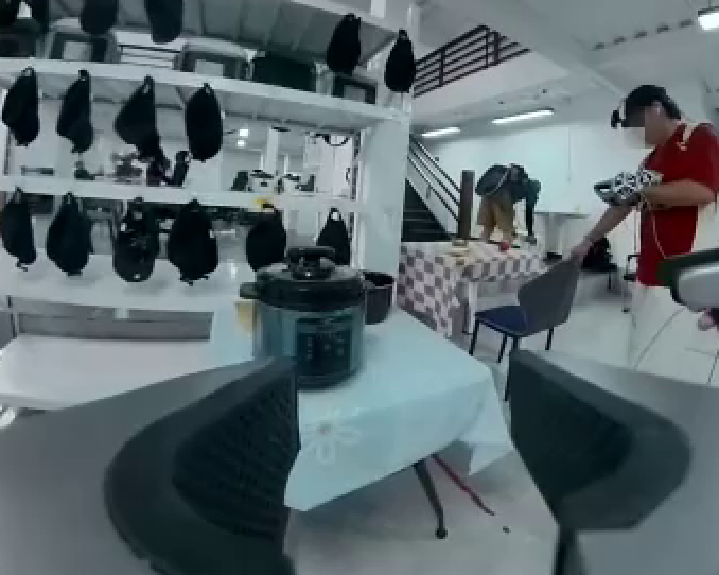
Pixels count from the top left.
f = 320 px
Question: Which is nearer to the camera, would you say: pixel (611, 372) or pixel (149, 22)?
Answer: pixel (611, 372)

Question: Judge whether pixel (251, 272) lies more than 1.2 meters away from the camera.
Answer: yes

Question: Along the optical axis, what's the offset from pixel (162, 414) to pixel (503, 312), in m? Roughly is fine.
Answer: 1.8 meters

